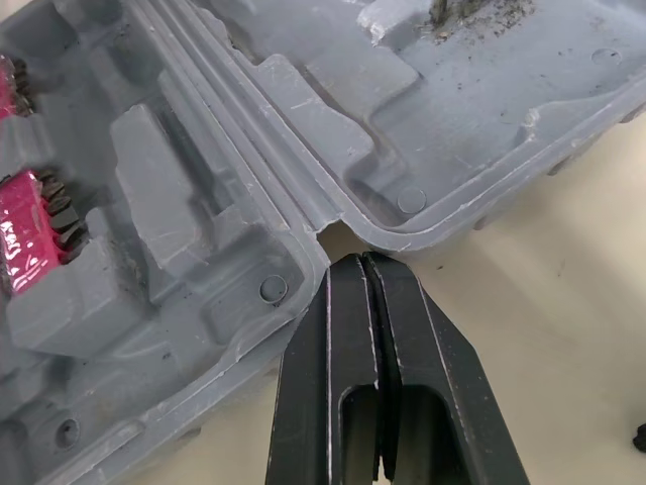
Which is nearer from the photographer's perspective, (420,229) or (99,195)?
(420,229)

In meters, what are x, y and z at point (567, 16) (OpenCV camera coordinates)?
(0.073, -0.067, 0.115)

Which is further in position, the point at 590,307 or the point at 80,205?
the point at 80,205

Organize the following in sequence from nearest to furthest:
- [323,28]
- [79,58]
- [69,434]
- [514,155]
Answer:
[514,155], [69,434], [323,28], [79,58]

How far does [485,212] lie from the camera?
9.1cm

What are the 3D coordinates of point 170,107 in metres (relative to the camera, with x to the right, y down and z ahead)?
(-0.055, -0.049, 0.142)

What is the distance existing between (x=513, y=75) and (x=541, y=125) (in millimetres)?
34

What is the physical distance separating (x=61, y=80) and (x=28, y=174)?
0.196 ft

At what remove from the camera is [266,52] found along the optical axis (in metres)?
0.140

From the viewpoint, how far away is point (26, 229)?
0.128m

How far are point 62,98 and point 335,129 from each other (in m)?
0.132

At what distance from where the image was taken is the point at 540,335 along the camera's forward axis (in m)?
0.095

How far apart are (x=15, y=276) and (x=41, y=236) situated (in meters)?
0.014

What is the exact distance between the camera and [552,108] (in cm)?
9.2

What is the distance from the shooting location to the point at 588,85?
0.108m

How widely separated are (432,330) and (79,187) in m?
0.134

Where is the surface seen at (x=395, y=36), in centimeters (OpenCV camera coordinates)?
(2.3, -6.6, 12.5)

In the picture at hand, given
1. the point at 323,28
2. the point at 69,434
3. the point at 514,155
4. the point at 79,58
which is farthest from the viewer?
the point at 79,58

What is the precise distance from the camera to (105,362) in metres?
0.119

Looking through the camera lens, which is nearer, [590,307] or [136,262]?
[590,307]

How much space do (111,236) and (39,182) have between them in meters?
0.040

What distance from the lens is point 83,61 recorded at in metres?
0.174

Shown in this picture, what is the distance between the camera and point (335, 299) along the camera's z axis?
7.3 centimetres
